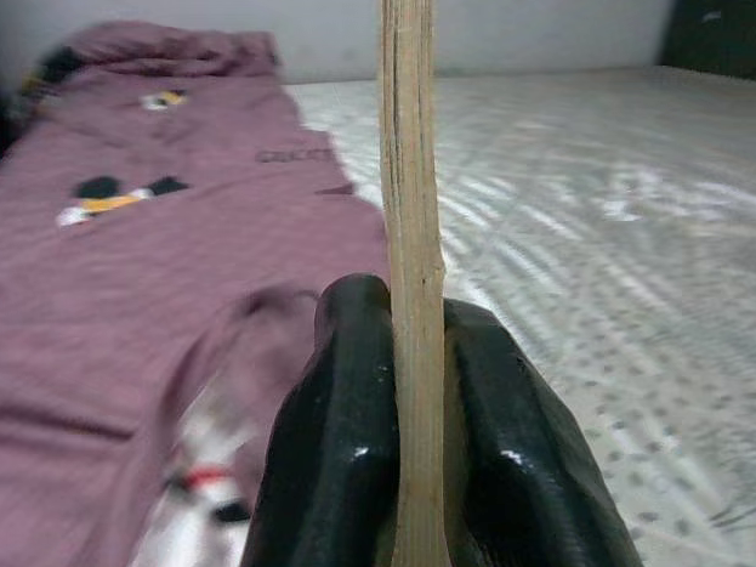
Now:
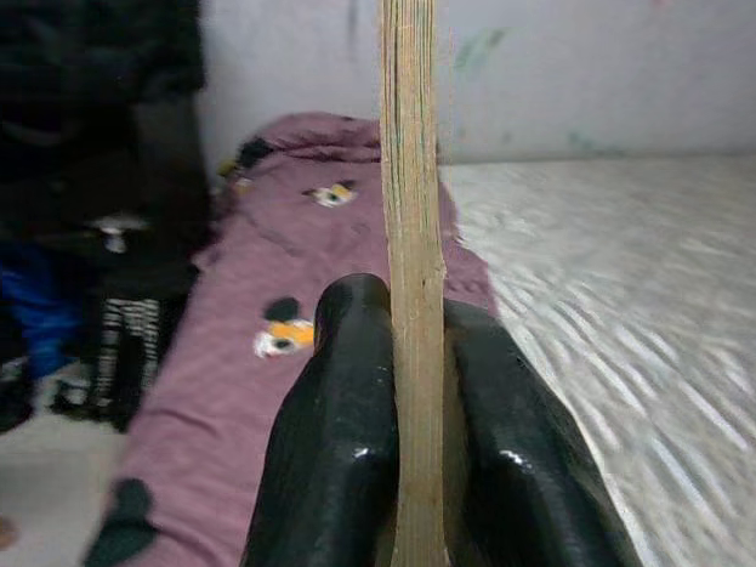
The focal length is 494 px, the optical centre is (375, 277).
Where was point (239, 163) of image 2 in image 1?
[42, 78]
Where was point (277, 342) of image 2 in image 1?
[89, 214]
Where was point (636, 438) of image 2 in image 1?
[486, 247]
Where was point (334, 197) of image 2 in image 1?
[163, 102]
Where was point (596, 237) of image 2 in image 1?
[440, 123]
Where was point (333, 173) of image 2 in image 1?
[161, 85]
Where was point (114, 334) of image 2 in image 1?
out of view
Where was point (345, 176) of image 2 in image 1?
[176, 87]
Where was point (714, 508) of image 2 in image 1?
[557, 282]
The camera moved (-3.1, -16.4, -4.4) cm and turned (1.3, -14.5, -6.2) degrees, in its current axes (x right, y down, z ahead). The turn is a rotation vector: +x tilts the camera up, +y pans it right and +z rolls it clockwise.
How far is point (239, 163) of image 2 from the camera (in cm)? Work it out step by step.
In image 1: (42, 78)
Lens distortion: small
Without the rotation = (42, 78) rotated by (-1.3, 14.5, 6.2) degrees = (221, 89)
Disparity in y = 89 − 163 = -74 px
Pixels from centre = 89 − 277 = -188 px
Depth = (focal length × move down − pixels from centre × move ahead) ÷ disparity = (494 × (-16.4) − (-188) × (-4.4)) ÷ (-74) = (-8101.6 − 827.2) ÷ (-74) = -8928.8 ÷ (-74) = 120.7 cm
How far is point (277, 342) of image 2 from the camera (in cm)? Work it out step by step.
In image 1: (89, 214)
Lens distortion: small
Without the rotation = (89, 214) rotated by (-1.3, 14.5, 6.2) degrees = (244, 210)
Disparity in y = 210 − 342 = -132 px
Pixels from centre = 210 − 277 = -67 px
Depth = (focal length × move down − pixels from centre × move ahead) ÷ disparity = (494 × (-16.4) − (-67) × (-4.4)) ÷ (-132) = (-8101.6 − 294.8) ÷ (-132) = -8396.4 ÷ (-132) = 63.6 cm
